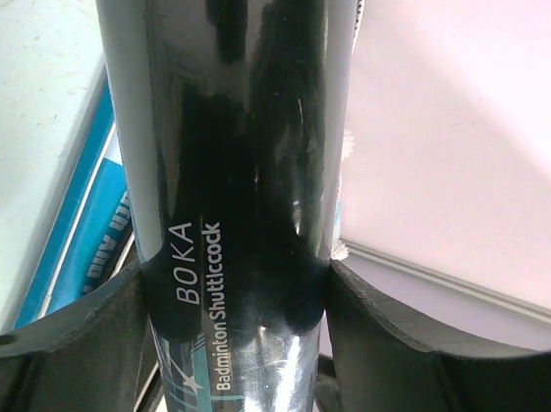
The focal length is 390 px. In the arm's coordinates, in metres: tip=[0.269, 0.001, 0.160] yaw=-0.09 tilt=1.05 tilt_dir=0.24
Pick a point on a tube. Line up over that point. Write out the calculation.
Tube: at (227, 72)
Spot straight below the gripper: (12, 177)
Gap right in the image ≈ -0.023 m, after correcting for the viewing angle (in raw pixels, the point is right of the landing spot)
Gap up in the image ≈ 0.079 m
Image right, in the arm's axes = (cos(yaw), sin(yaw)) = (cos(-0.09), sin(-0.09)) = (0.996, -0.090)
Image up, in the arm's axes = (-sin(yaw), cos(yaw)) = (0.090, 0.996)
Move = gap right * image right + gap up * image up = -0.023 * (0.996, -0.090) + 0.079 * (0.090, 0.996) = (-0.016, 0.081) m
Target = tip + move = (0.269, 0.001) + (-0.016, 0.081) = (0.253, 0.082) m
Length of the move = sqrt((-0.016)^2 + 0.081^2) = 0.083 m
Lined up before moving (within 0.02 m)? 0.083 >= 0.02, so no
